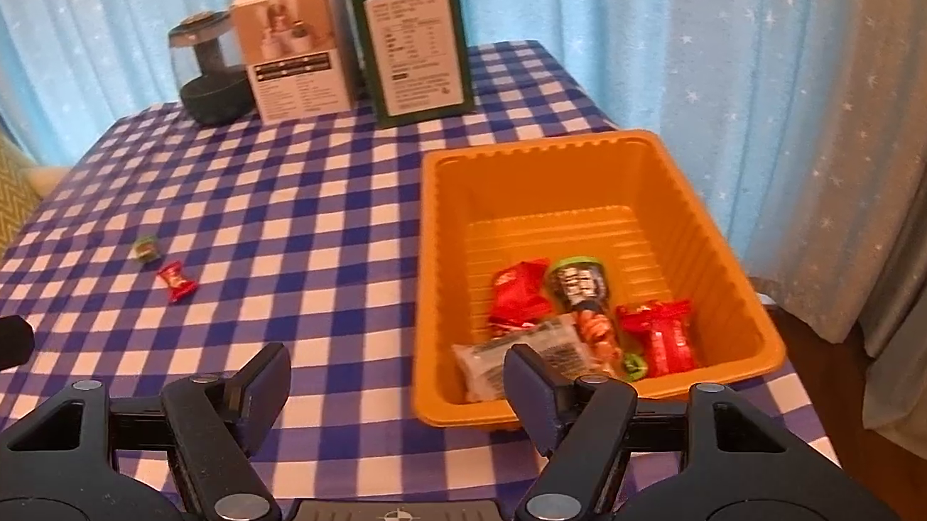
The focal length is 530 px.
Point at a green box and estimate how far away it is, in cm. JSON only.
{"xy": [404, 3], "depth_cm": 57.4}
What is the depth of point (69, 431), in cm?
7.2
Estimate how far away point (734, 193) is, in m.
0.93
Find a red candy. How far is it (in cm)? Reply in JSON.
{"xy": [656, 324], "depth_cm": 31.8}
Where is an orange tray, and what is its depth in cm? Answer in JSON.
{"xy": [613, 199], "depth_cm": 46.8}
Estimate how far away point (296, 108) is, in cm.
73.9
